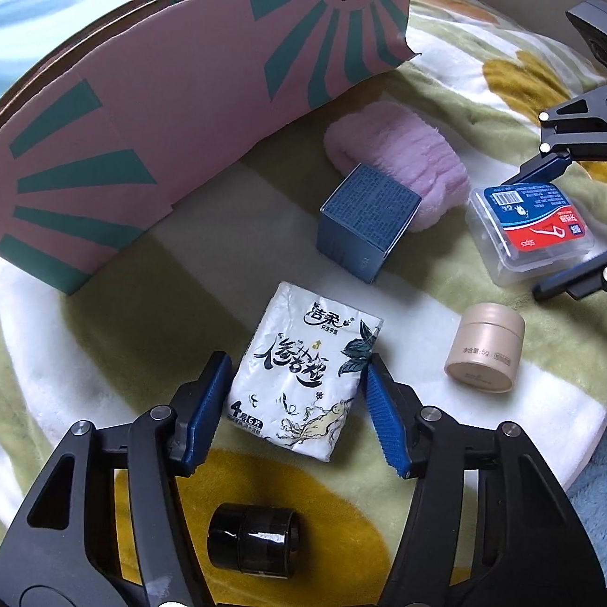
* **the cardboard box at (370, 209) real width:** 3.4cm
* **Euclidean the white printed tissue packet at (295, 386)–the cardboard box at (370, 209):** 7.8cm
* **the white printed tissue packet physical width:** 4.4cm
